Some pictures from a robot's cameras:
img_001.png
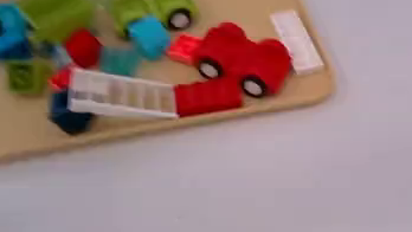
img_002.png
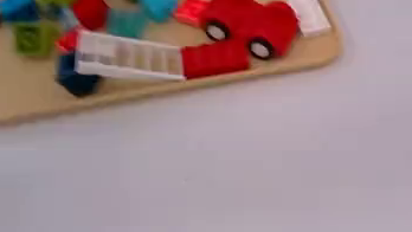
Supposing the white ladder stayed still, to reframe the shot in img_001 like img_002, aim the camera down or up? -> down
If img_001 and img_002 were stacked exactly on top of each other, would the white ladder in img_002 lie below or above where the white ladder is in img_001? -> above
